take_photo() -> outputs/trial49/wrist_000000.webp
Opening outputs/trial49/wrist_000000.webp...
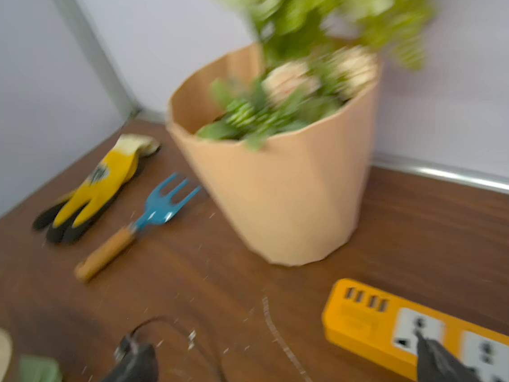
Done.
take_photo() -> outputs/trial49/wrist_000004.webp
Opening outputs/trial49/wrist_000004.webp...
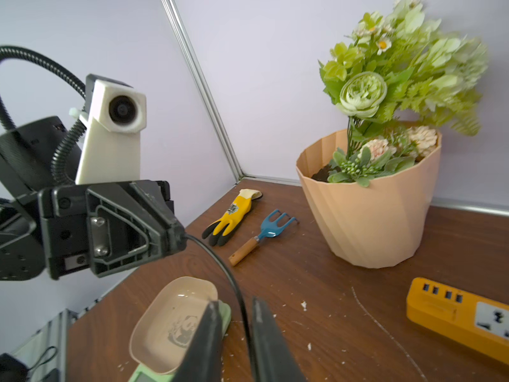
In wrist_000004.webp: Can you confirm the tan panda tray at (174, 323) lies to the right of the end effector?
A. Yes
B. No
B
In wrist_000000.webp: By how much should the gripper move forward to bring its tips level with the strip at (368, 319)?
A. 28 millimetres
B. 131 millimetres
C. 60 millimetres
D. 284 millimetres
B
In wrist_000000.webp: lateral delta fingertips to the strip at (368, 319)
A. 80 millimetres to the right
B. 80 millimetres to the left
A
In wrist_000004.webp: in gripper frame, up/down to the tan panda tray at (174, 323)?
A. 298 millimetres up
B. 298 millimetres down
B
